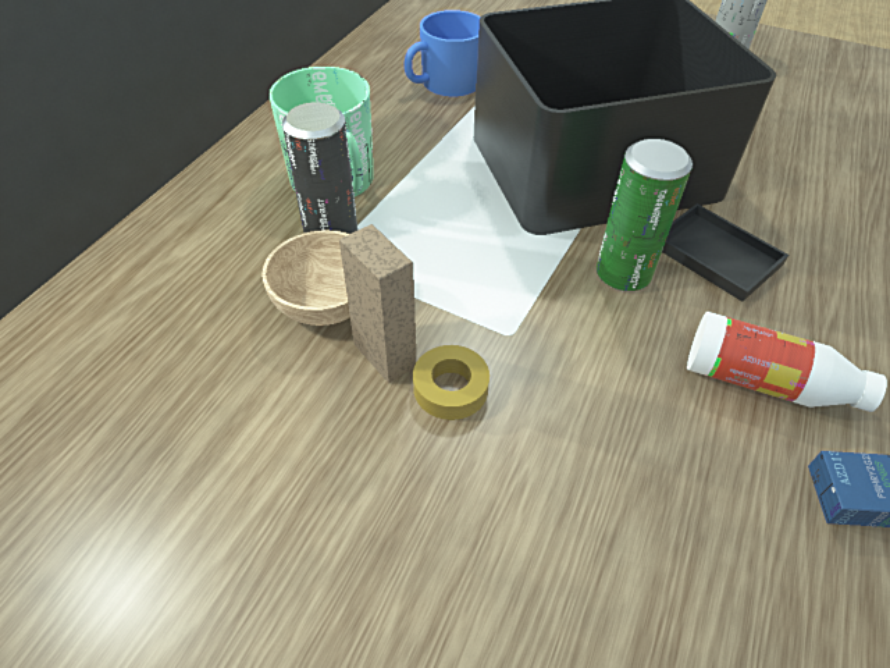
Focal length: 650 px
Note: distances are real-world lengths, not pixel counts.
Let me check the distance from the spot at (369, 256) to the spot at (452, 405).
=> Approx. 132 mm
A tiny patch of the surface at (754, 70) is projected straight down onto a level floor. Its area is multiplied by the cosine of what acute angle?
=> Approx. 89°
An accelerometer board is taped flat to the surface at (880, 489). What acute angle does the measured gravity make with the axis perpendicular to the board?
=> Approx. 0°
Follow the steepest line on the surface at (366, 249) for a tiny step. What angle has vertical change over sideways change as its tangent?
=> Approx. 0°
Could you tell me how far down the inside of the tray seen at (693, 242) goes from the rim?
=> Approx. 10 mm
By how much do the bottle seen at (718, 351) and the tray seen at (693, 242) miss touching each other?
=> Approx. 64 mm
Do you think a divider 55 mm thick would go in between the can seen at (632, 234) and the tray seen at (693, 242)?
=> No
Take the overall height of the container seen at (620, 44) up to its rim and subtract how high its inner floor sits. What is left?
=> Approx. 133 mm
